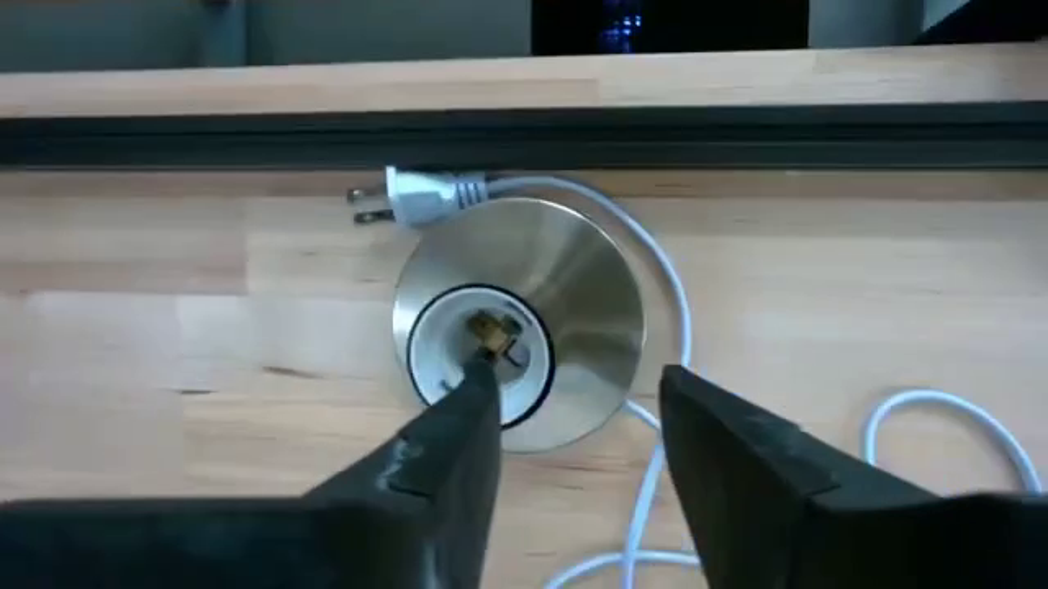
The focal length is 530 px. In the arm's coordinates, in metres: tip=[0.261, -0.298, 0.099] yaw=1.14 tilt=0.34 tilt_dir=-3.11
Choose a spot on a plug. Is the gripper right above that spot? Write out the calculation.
Plug: pixel (411, 197)
Going straight down, the gripper lands at: (598, 329)
Offset right in the picture ≈ -0.071 m
Offset up in the picture ≈ 0.052 m
Picture right, in the arm's axes = (cos(yaw), sin(yaw)) = (cos(1.14), sin(1.14)) = (0.418, 0.909)
Picture up, in the arm's axes = (-sin(yaw), cos(yaw)) = (-0.909, 0.418)
Move = offset right * picture right + offset up * picture up = -0.071 * (0.418, 0.909) + 0.052 * (-0.909, 0.418) = (-0.077, -0.043) m
New position = tip + move = (0.261, -0.298) + (-0.077, -0.043) = (0.184, -0.341) m
Length of the move = sqrt((-0.077)^2 + (-0.043)^2) = 0.088 m
Lined up (within 0.02 m)? 0.088 >= 0.02, so no
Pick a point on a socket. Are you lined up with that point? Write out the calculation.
Socket: pixel (521, 342)
Going straight down, the gripper lands at: (598, 329)
Offset right in the picture ≈ -0.030 m
Offset up in the picture ≈ -0.005 m
Picture right, in the arm's axes = (cos(yaw), sin(yaw)) = (cos(1.14), sin(1.14)) = (0.418, 0.909)
Picture up, in the arm's axes = (-sin(yaw), cos(yaw)) = (-0.909, 0.418)
Move = offset right * picture right + offset up * picture up = -0.030 * (0.418, 0.909) + (-0.005) * (-0.909, 0.418) = (-0.008, -0.029) m
New position = tip + move = (0.261, -0.298) + (-0.008, -0.029) = (0.253, -0.327) m
Length of the move = sqrt((-0.008)^2 + (-0.029)^2) = 0.030 m
Lined up (within 0.02 m)? 0.030 >= 0.02, so no
